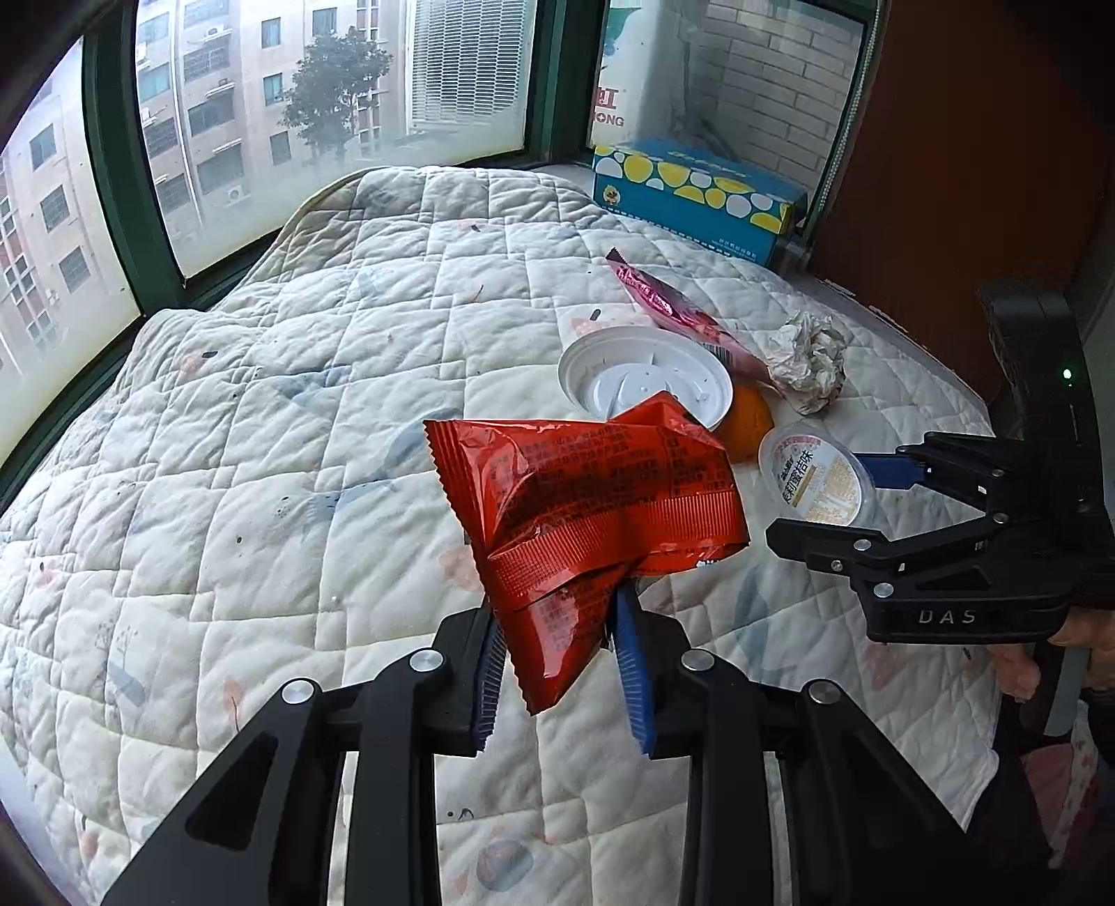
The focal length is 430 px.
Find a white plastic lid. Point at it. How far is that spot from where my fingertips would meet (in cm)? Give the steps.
Where the fingertips would meet: pixel (556, 586), depth ≈ 13.1 cm
White plastic lid: pixel (613, 369), depth ≈ 24.8 cm
Ahead = object depth − fingertip depth = 24.8 − 13.1 = 11.7 cm
Right of the fingertips ≈ 3.4 cm
Down from the fingertips ≈ -9.7 cm
Total distance = √(ahead² + right² + down²) = √(11.7² + 3.4² + (-9.7)²) = 15.6 cm
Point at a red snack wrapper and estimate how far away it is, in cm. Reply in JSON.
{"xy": [563, 507], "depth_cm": 11.1}
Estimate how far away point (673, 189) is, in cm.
36.1
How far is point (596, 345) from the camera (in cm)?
24.9
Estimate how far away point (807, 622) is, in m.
0.168
